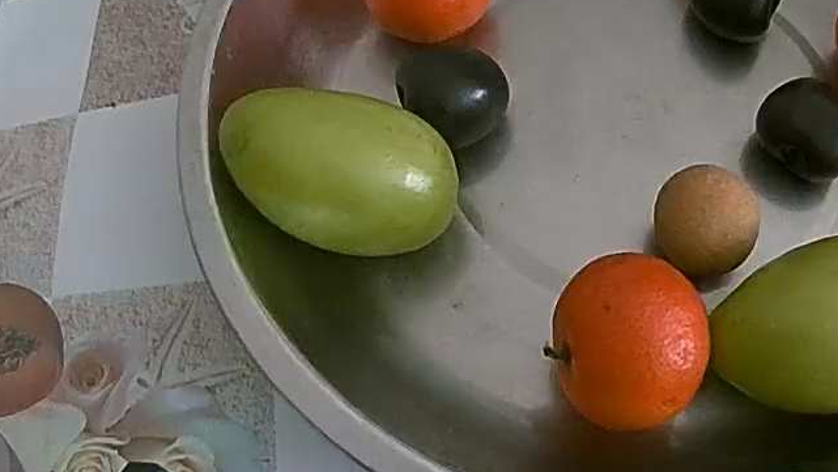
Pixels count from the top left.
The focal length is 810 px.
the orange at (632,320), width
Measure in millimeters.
32 millimeters
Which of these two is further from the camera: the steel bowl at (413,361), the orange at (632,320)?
the steel bowl
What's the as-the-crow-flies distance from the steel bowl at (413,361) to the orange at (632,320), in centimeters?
5.4 centimeters
